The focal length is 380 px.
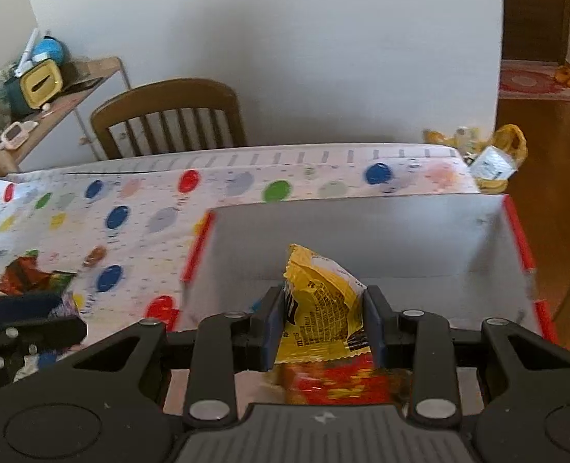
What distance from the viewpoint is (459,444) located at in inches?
1.84

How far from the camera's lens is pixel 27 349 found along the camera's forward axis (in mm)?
155

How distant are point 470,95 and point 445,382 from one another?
1.234m

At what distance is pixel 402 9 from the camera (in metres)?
0.921

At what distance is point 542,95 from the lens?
1881 millimetres

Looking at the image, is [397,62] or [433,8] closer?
[433,8]

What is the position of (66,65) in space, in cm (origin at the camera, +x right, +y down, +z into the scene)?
(-80.6, -57.5, 113.5)

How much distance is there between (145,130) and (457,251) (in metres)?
0.876

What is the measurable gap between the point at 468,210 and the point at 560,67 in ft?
8.957

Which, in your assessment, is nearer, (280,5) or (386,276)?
(386,276)

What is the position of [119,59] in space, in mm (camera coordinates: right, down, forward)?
(-594, -582, 1165)

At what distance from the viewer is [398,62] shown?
1.041 meters

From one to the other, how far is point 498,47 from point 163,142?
101.9 centimetres

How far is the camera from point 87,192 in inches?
24.67

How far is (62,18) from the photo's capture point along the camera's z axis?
3.506ft

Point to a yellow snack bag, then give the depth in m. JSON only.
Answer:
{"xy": [322, 309], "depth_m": 0.136}

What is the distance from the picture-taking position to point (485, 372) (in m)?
0.076

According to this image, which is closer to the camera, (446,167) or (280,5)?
(446,167)
